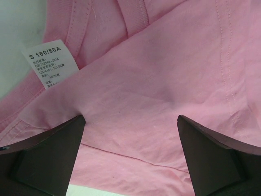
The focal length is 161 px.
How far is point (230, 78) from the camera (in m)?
0.147
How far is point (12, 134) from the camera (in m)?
0.131
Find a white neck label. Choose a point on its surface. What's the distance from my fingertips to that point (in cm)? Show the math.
Where the fingertips would meet: pixel (129, 119), depth ≈ 14.9 cm
White neck label: pixel (49, 63), depth ≈ 11.3 cm
Ahead = object depth - fingertip depth = 11.3 - 14.9 = -3.6 cm
Right of the fingertips ≈ -5.6 cm
Down from the fingertips ≈ -4.3 cm
Distance = sqrt(ahead^2 + right^2 + down^2) = sqrt((-3.6)^2 + (-5.6)^2 + (-4.3)^2) = 7.9 cm
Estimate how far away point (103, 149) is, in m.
0.171
